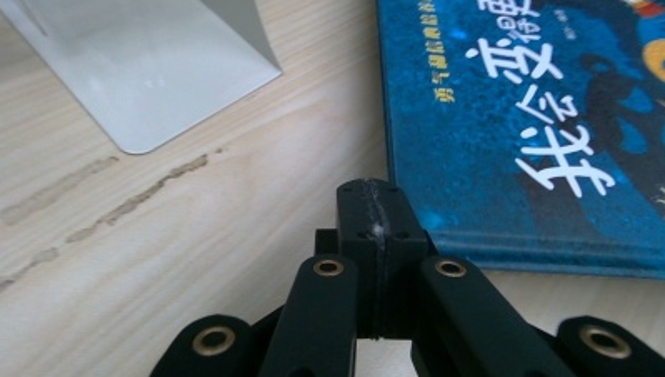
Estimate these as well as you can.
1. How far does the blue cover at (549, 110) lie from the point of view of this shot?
Roughly 5.6 in.
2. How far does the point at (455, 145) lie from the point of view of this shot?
Roughly 4.3 in.
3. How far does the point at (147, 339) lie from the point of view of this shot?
Roughly 4.7 in.
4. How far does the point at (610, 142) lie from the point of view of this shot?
Roughly 5.3 in.
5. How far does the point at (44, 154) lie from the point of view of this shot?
Roughly 5.8 in.
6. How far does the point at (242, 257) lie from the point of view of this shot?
Roughly 5.4 in.
